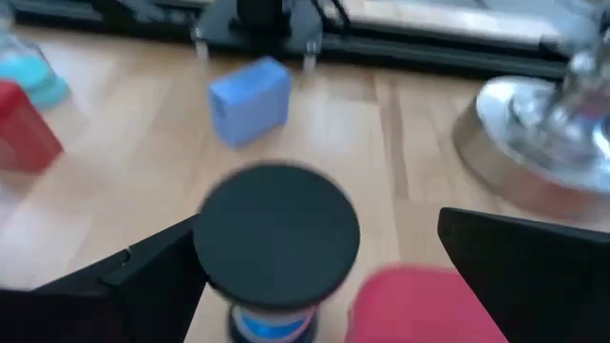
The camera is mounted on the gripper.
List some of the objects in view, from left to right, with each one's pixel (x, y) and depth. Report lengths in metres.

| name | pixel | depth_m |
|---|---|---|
| teal lid container | [22, 62] | 0.231 |
| red box | [27, 143] | 0.193 |
| blue box | [245, 104] | 0.211 |
| black round lid jar | [273, 236] | 0.084 |

